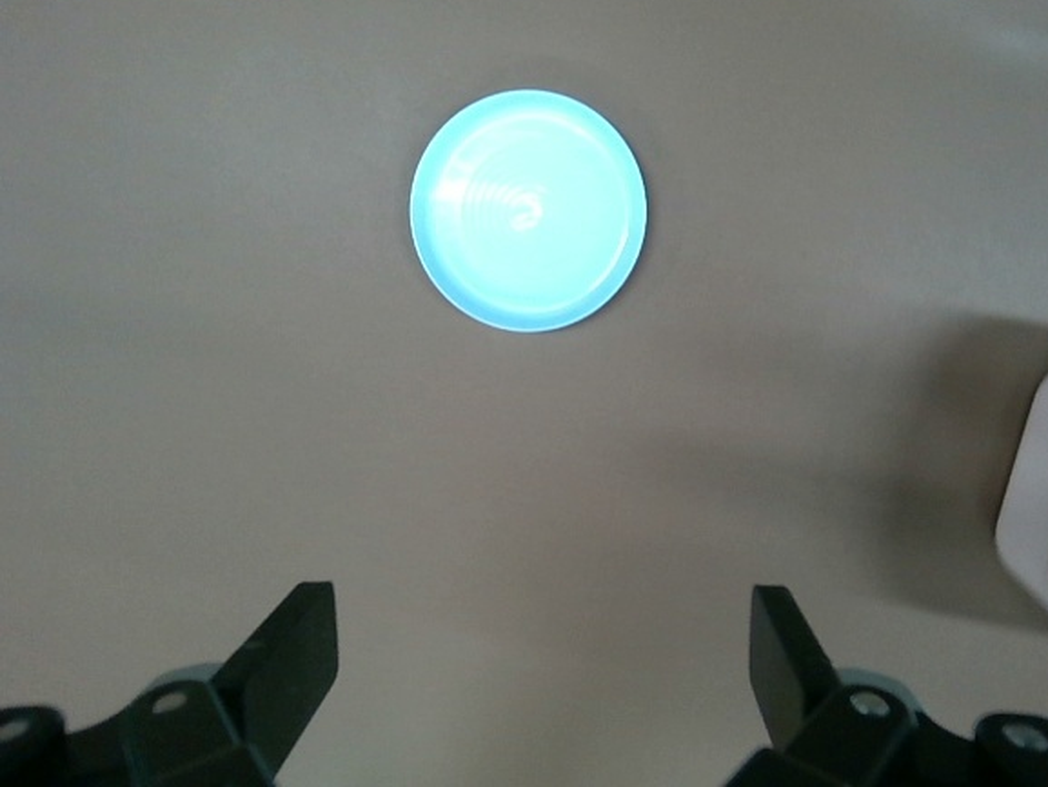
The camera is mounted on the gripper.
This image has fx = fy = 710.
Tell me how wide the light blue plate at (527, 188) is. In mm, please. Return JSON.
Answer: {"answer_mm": 184}
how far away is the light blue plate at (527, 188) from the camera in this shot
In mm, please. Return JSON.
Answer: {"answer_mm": 554}
